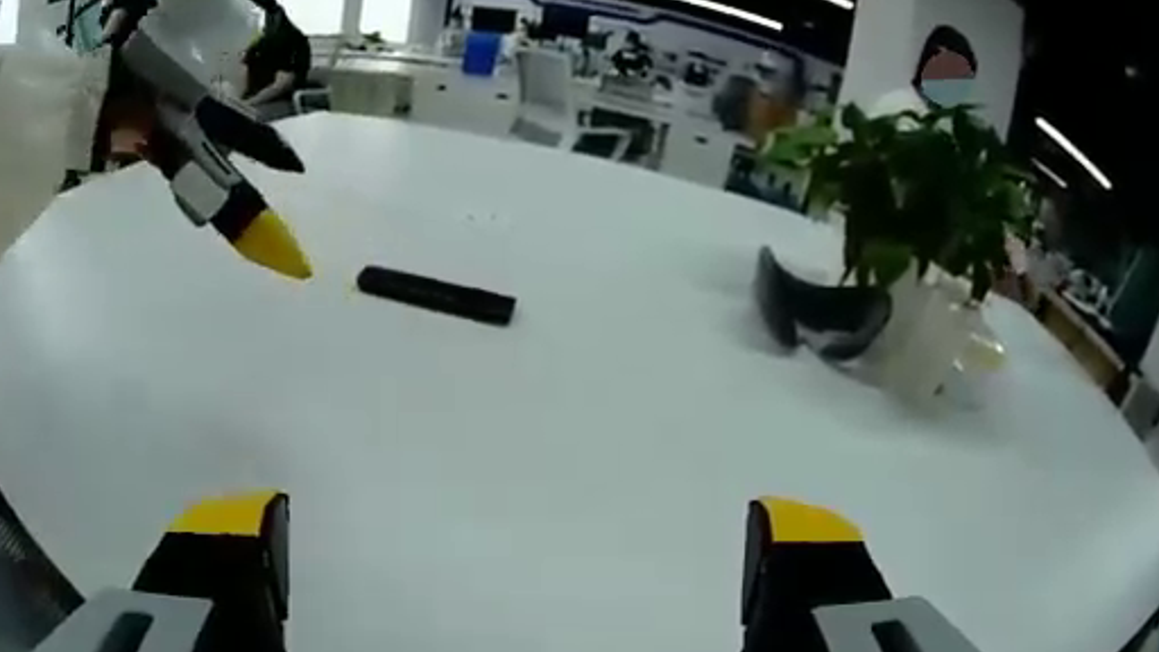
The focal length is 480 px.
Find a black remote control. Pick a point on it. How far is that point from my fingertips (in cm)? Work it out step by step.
Where the fingertips would meet: at (551, 468), depth ≈ 12.8 cm
Black remote control: at (487, 306), depth ≈ 42.7 cm
Forward = object depth - fingertip depth = 42.7 - 12.8 = 29.9 cm
Right of the fingertips ≈ -3.2 cm
Down from the fingertips ≈ -2.6 cm
Distance = √(forward² + right² + down²) = √(29.9² + (-3.2)² + (-2.6)²) = 30.2 cm
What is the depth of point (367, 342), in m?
0.37
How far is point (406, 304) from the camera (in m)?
0.43
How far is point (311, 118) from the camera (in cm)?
117.1
